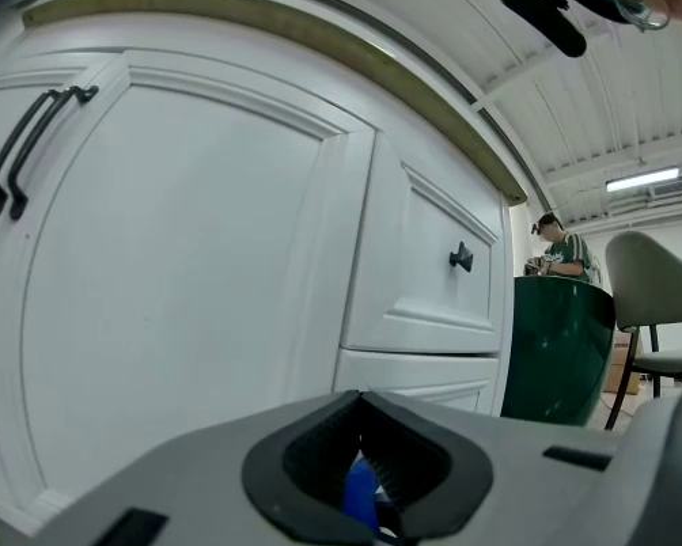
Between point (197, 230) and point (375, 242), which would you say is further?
point (375, 242)

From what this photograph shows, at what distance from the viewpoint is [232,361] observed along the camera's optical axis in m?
0.119

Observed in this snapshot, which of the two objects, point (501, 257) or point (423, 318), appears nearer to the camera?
point (423, 318)

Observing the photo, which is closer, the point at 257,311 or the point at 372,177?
the point at 257,311

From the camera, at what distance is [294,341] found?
134mm

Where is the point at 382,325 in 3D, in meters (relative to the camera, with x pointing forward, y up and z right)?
(0.166, -0.044, 0.035)

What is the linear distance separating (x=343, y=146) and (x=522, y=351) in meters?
0.987

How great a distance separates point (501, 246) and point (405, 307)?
0.885 ft

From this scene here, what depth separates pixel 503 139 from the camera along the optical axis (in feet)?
6.140

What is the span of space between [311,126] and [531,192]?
3891mm

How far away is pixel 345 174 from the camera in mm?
173

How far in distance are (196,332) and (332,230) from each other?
11.8 cm

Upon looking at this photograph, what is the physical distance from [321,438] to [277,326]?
0.081 metres

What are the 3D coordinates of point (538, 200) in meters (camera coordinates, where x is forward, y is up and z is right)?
(2.455, 1.301, 3.177)

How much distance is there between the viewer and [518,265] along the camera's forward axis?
1.924 meters

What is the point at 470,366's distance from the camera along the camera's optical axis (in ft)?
0.722

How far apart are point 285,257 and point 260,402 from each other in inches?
4.05

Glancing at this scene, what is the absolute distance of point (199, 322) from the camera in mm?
115

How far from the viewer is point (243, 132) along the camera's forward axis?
14.5 cm

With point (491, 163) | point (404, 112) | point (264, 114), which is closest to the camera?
point (264, 114)

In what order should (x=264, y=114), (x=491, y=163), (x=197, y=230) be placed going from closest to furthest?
(x=197, y=230)
(x=264, y=114)
(x=491, y=163)

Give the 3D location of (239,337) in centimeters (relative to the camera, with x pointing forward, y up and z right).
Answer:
(12.4, -4.1, -6.7)

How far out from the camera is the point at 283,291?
14.0 centimetres
